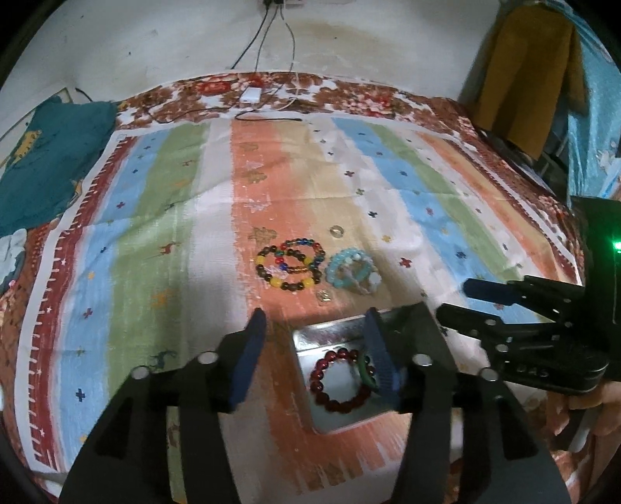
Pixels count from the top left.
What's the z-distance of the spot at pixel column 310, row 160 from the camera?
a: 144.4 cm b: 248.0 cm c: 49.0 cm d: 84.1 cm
c
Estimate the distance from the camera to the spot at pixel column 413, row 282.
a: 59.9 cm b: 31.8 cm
b
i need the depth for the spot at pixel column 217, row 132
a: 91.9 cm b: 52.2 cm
b
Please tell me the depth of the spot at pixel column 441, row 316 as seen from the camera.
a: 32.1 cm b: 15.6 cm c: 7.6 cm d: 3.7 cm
b
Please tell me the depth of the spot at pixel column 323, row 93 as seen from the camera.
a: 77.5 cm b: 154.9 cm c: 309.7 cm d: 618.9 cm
a
